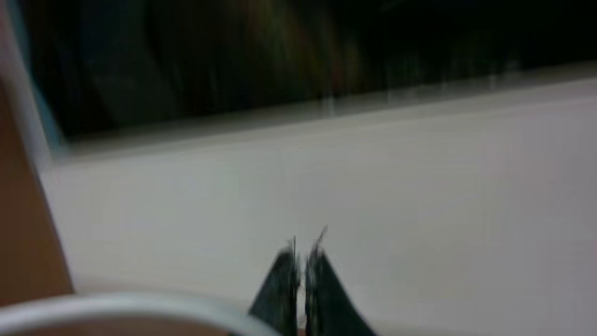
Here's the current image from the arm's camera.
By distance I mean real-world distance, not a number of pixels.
measured distance the spot at (530, 137) to the spot at (489, 178) = 2.7 inches.
the spot at (106, 228)-the spot at (220, 145) closer to camera = The spot at (220, 145).
the spot at (478, 260) camera distance = 16.9 inches.
the spot at (527, 221) observed depth = 15.5 inches.
the spot at (489, 178) distance to camera = 15.7 inches.
